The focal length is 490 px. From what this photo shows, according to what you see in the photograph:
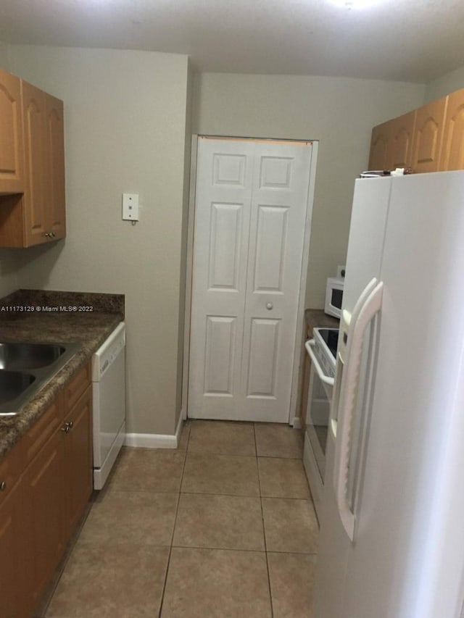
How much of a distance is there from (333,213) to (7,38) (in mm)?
2101

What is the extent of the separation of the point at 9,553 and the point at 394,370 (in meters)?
1.25

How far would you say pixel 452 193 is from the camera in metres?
0.86

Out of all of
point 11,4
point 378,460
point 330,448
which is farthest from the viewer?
point 11,4

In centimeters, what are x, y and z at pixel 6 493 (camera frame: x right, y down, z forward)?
(-66, 54, 144)

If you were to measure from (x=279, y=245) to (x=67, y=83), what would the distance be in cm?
160

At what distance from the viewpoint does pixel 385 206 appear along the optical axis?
123 centimetres

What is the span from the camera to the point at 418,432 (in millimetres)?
919

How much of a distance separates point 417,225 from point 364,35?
1598 millimetres

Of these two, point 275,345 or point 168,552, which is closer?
point 168,552

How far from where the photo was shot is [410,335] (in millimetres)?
978

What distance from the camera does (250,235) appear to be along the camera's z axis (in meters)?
3.32

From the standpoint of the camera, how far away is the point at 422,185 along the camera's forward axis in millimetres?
1005

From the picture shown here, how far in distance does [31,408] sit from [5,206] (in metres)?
1.07

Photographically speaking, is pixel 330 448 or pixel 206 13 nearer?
pixel 330 448

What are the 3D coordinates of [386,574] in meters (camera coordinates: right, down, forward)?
(0.33, 0.56, 1.04)

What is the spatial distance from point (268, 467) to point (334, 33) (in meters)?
2.38

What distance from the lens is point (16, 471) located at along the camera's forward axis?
1.51m

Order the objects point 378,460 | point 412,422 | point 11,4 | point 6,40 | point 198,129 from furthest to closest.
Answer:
point 198,129 → point 6,40 → point 11,4 → point 378,460 → point 412,422

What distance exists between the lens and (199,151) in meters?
3.18

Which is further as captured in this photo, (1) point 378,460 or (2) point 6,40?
(2) point 6,40

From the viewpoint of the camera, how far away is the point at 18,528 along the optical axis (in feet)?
5.06

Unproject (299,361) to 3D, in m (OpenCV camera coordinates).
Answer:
(0.48, 0.37, 3.50)
